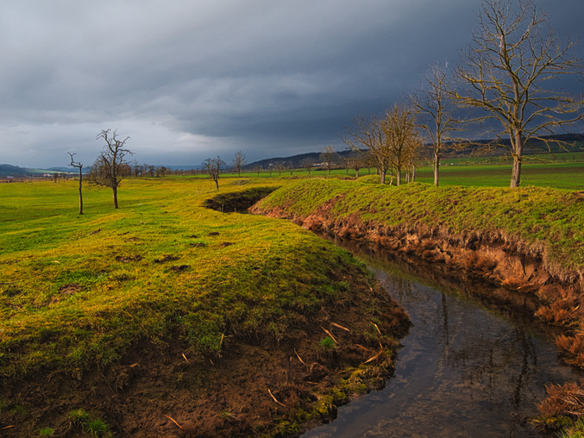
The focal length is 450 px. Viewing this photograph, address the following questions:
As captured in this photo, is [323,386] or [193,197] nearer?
[323,386]

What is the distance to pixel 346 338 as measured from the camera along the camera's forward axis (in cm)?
1640

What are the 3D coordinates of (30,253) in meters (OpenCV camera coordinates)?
(-11.97, 1.49, 19.52)

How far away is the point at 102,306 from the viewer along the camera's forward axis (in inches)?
508

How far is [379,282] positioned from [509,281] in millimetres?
6213

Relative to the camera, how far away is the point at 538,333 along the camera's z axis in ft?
59.8

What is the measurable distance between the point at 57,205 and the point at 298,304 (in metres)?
44.3

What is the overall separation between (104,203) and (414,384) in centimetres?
4678

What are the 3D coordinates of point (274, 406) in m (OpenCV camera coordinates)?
(-0.63, 4.65, 12.43)

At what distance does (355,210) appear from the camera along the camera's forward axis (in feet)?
132

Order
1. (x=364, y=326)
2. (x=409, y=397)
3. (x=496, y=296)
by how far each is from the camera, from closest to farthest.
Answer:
1. (x=409, y=397)
2. (x=364, y=326)
3. (x=496, y=296)

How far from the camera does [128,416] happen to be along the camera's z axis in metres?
10.6

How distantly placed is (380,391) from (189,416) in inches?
218

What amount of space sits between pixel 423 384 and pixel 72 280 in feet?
38.5

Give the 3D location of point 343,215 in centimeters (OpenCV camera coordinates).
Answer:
(400, -65, 4095)

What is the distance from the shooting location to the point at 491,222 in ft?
89.2

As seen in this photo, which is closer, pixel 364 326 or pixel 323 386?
pixel 323 386

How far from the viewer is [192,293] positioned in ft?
48.2

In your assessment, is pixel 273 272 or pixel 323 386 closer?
pixel 323 386

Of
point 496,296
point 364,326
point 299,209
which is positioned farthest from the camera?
point 299,209

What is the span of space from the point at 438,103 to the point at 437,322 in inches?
1262

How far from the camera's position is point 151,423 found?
10.7 metres

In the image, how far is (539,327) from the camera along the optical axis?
61.7 ft
